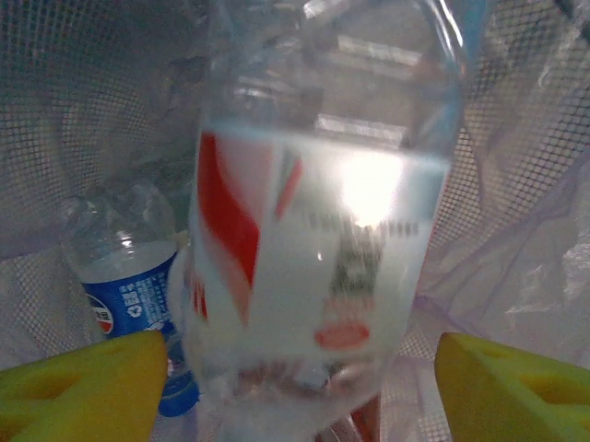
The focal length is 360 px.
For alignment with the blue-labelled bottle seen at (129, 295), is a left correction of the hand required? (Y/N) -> Y
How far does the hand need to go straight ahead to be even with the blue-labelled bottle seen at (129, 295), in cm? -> 8.8 cm
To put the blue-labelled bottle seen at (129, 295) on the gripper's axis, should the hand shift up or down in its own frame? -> down
